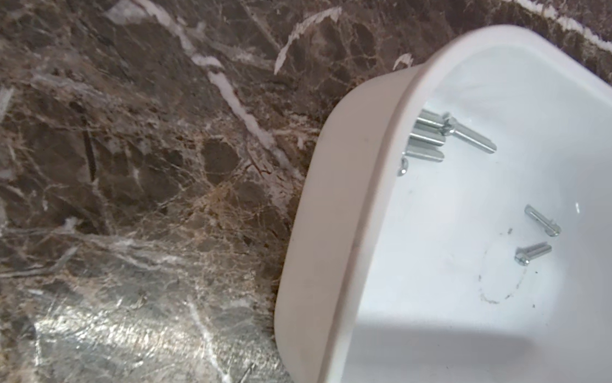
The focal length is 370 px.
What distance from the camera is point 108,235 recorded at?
0.438 ft

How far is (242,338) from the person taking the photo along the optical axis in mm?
169

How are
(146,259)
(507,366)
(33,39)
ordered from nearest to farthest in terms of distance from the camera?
(33,39), (146,259), (507,366)

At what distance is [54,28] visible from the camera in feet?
0.38

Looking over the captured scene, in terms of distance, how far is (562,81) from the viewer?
0.15m

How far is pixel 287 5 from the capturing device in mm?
155

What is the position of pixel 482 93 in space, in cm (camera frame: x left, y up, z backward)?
(-8.1, 4.3, -18.4)

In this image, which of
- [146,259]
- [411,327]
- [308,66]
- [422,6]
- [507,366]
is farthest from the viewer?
[507,366]

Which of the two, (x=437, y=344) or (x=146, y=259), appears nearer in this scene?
(x=146, y=259)

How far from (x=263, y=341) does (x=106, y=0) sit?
0.15m

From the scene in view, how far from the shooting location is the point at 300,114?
0.17m

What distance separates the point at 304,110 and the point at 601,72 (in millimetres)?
228

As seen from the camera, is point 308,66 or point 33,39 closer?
point 33,39

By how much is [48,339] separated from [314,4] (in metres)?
0.16

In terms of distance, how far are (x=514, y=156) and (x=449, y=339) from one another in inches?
4.34

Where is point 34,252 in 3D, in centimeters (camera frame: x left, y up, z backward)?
(9.7, -2.0, -12.2)

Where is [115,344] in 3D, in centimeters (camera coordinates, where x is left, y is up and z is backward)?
(7.7, -5.8, -14.1)

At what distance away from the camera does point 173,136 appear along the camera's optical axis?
14.0cm

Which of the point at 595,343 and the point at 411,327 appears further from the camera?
the point at 595,343

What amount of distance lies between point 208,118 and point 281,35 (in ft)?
0.15

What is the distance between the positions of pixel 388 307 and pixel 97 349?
0.475 feet

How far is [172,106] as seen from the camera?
13.8cm

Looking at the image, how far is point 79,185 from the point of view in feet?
0.41
